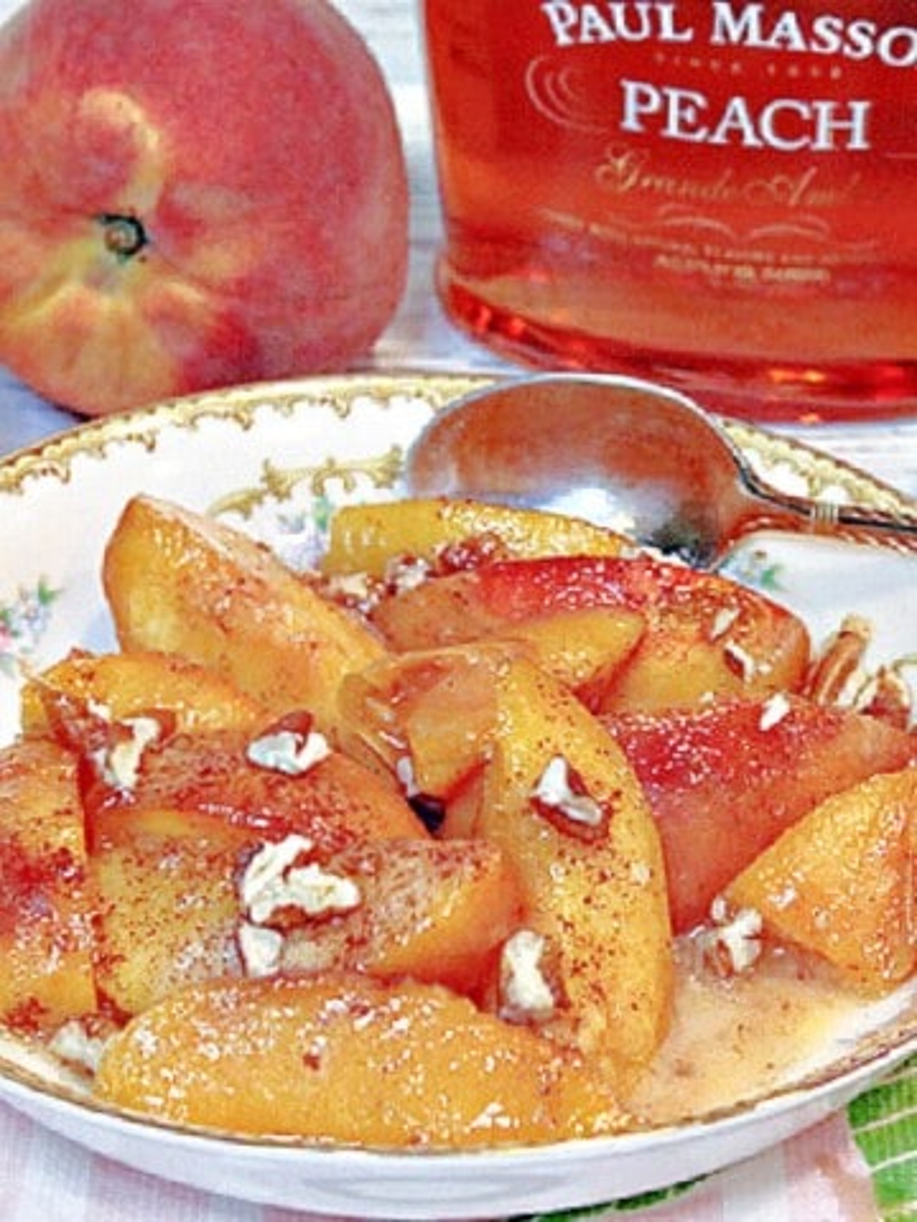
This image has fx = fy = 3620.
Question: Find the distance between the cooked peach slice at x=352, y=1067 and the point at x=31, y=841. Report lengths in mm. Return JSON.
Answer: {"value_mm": 63}

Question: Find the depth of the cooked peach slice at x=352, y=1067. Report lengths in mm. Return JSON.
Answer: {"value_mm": 468}

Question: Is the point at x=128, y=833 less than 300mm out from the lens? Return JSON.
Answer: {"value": false}

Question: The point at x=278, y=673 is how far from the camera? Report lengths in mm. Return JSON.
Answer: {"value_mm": 560}

